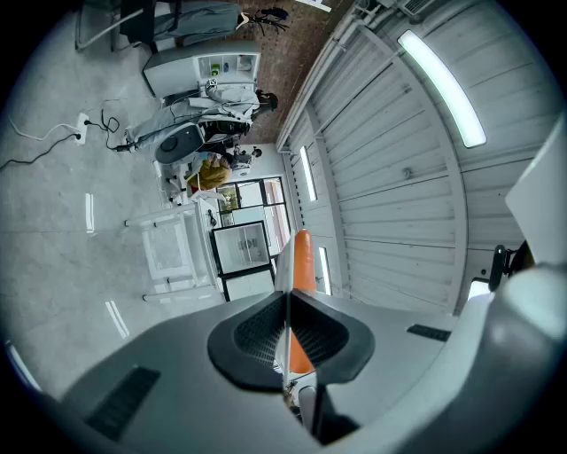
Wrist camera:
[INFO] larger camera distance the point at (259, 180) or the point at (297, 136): point at (259, 180)
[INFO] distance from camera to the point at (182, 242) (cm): 129
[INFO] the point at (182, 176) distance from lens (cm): 211
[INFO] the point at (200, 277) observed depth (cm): 107
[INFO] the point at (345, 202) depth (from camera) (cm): 236
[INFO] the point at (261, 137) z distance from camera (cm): 375
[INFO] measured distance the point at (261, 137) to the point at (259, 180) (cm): 138
